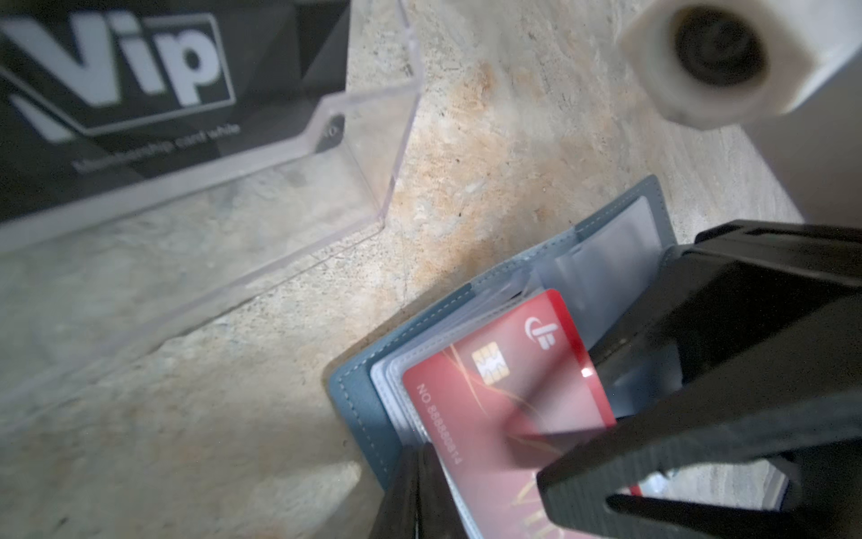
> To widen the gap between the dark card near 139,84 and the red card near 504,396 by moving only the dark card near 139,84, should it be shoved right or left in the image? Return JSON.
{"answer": "left"}
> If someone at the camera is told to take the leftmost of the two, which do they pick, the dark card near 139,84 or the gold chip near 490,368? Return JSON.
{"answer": "the dark card"}
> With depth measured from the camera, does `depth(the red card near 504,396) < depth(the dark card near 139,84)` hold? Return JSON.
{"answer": "no"}
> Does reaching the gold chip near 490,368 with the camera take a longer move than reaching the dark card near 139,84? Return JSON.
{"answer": "yes"}
